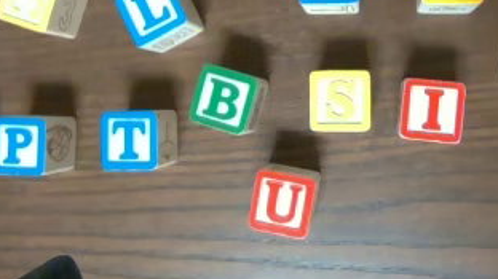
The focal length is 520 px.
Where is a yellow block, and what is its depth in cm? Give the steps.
Position in the image: (339, 86)
Edge pixels: (310, 101), (371, 101)
Span in the image = 371 - 310 = 61 px
Real span: about 3.0 cm
Depth = focal length * real span / span in the image = 520 * 3.0 / 61 = 25.6 cm
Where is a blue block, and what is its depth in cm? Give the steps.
Position in the image: (19, 131)
Edge pixels: (19, 117), (19, 176)
Span in the image = 176 - 117 = 59 px
Real span: about 3.1 cm
Depth = focal length * real span / span in the image = 520 * 3.1 / 59 = 27.3 cm
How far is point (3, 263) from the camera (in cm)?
30.4
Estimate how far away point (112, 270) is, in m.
0.298
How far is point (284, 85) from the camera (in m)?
0.290
